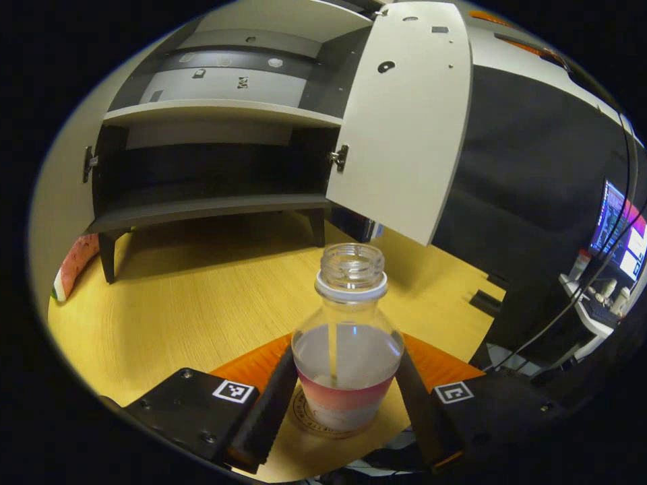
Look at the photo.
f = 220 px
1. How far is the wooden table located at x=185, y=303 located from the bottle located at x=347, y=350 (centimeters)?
Close to 26.2 cm.
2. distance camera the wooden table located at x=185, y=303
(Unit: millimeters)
I'd estimate 248 mm.
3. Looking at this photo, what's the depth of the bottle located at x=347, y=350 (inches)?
3.7 in.
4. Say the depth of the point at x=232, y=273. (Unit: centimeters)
Close to 33.2 cm.
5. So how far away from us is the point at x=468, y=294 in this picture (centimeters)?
Its depth is about 36.6 cm.
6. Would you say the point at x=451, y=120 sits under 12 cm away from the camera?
no
